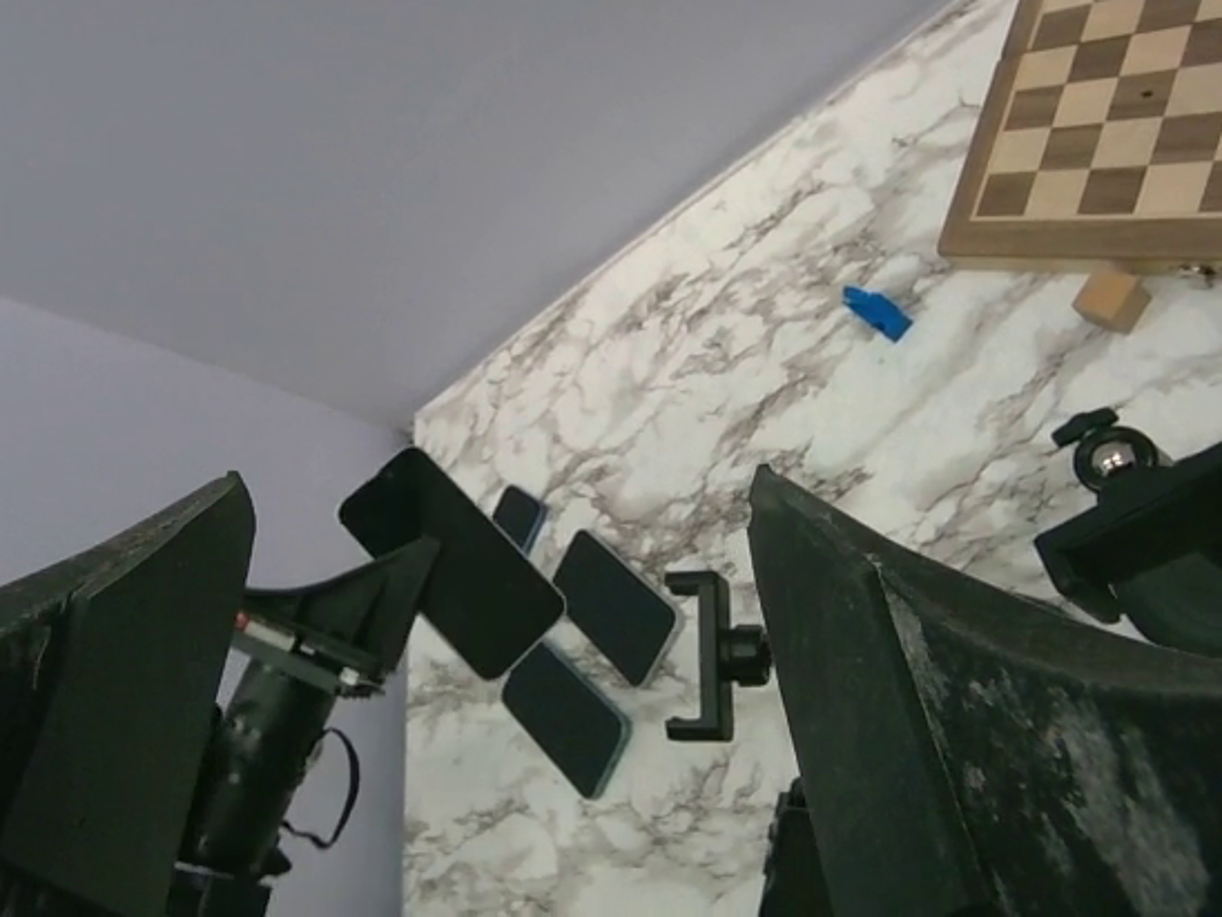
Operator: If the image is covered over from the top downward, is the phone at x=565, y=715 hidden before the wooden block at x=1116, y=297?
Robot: no
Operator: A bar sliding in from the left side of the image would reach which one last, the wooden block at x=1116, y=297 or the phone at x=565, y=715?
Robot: the wooden block
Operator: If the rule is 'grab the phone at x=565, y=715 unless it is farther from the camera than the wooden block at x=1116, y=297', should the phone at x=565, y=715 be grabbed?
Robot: no
